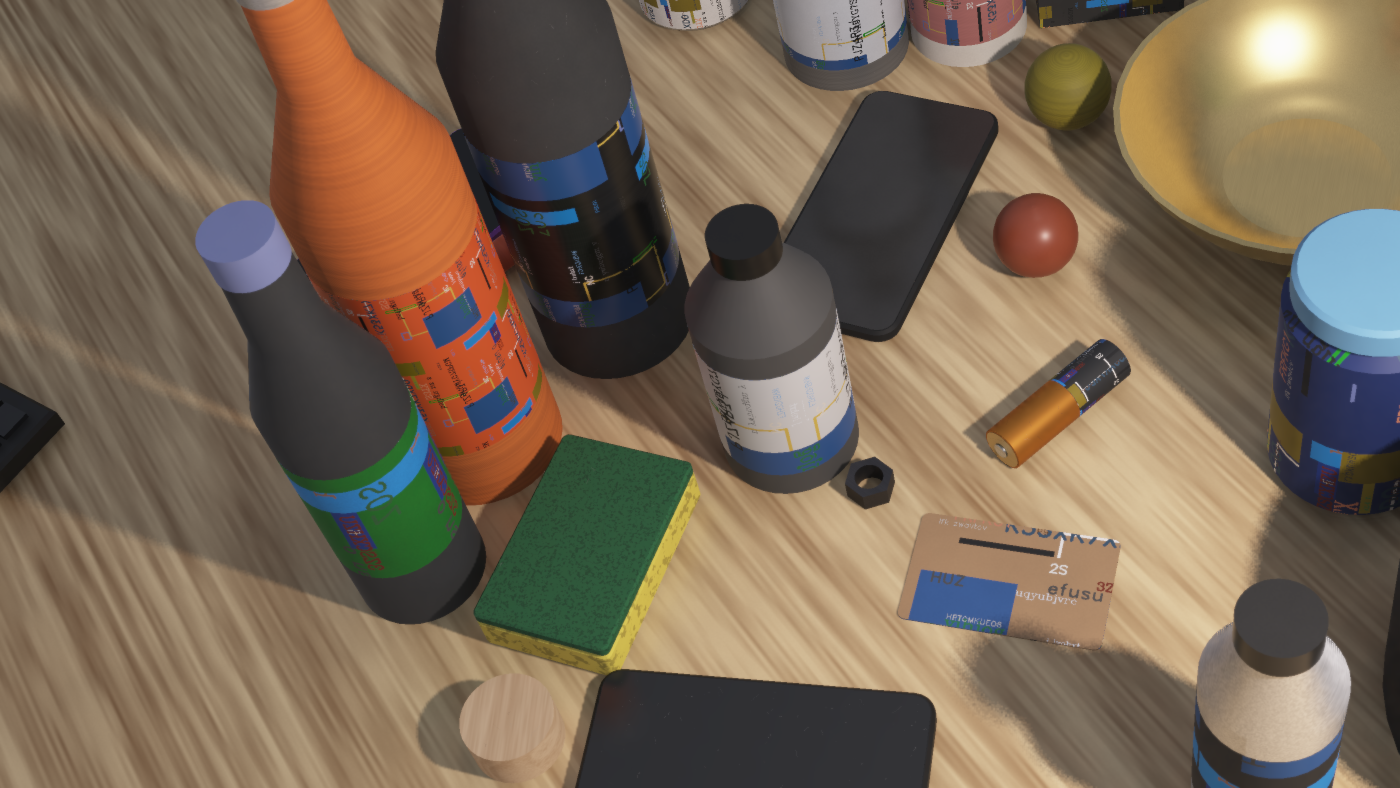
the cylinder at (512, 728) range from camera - 0.781 meters
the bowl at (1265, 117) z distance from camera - 0.929 meters
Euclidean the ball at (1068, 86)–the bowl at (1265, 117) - 0.099 meters
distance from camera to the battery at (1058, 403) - 0.831 meters
